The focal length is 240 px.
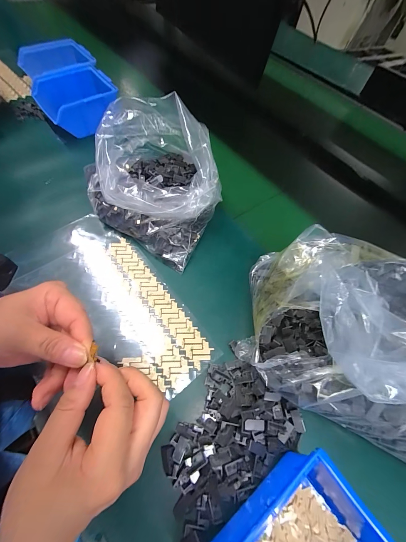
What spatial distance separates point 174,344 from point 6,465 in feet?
0.720

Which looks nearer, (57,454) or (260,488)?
(57,454)

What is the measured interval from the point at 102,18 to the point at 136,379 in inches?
53.95

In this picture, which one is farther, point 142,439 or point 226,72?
point 226,72

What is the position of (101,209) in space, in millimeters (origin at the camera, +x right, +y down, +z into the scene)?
(-155, -94, 365)

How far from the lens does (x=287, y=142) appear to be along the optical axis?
616 mm

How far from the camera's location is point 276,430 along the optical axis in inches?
9.88

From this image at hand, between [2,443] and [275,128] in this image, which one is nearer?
[2,443]

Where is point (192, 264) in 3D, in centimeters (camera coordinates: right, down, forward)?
(-1.6, -0.9, 35.9)

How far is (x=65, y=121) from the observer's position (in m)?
0.445

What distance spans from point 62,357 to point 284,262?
248mm

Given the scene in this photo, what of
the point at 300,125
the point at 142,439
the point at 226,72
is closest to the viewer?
the point at 142,439

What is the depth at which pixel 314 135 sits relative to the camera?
0.591m

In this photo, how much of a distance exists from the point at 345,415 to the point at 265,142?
642mm

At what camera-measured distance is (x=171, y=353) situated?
0.294 metres

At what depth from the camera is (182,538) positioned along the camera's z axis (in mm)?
220

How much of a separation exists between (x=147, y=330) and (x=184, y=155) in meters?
0.308

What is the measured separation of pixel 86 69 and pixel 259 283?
1.838ft

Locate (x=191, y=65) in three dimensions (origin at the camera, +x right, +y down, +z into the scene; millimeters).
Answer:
(-34, -628, 730)

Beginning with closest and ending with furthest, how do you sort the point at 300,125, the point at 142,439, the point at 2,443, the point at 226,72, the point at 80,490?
the point at 80,490
the point at 142,439
the point at 2,443
the point at 300,125
the point at 226,72

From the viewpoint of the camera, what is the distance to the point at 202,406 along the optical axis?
26.9cm

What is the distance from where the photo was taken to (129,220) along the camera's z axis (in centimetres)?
35.7

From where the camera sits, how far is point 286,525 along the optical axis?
8.73 inches
